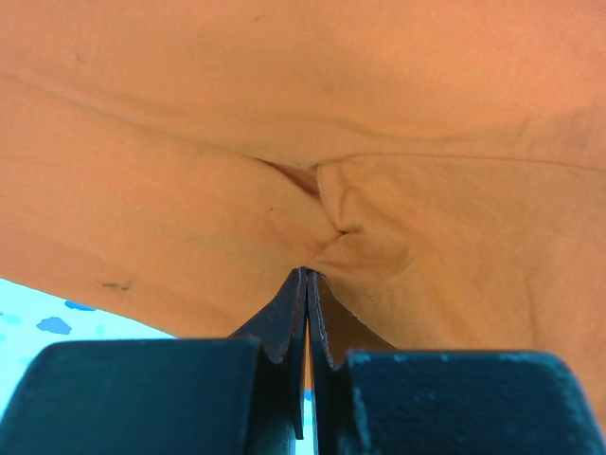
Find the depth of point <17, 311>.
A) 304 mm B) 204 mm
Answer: B
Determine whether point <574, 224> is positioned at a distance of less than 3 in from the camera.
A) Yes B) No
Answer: B
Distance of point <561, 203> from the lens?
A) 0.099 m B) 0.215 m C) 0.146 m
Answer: C
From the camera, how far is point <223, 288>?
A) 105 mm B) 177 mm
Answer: B
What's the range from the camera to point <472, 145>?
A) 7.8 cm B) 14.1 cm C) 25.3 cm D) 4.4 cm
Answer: B
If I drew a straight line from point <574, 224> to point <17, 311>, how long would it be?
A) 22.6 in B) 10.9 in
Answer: B
